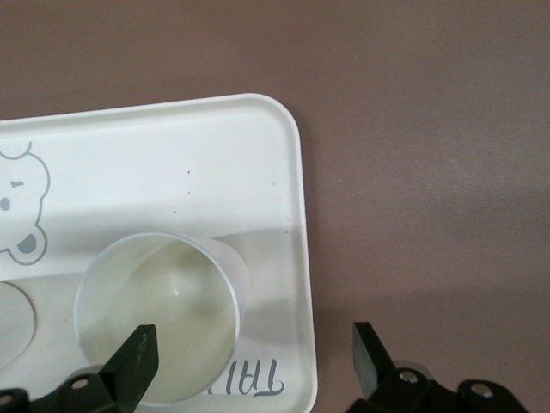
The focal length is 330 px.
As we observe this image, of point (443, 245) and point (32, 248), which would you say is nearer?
point (443, 245)

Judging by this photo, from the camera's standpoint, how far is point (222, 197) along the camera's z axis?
0.225 meters

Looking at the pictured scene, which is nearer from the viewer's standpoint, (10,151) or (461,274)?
(461,274)

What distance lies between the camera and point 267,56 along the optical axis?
0.226 m

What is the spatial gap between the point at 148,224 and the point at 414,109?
0.195m

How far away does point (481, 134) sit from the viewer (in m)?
0.212

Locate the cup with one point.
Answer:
(158,319)

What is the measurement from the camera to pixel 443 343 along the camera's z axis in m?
0.211

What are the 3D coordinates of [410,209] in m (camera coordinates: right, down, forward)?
(0.086, 0.001, 0.215)

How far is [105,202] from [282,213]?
0.412 feet

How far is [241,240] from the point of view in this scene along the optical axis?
22.3 centimetres

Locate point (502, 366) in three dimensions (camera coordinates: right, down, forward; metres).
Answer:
(0.142, 0.100, 0.208)

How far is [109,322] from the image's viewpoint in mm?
168

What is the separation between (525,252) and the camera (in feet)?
0.681

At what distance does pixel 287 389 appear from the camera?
0.218 m

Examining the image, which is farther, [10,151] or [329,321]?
[10,151]

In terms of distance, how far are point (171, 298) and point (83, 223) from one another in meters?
0.084

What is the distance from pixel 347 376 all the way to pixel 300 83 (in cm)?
19.6
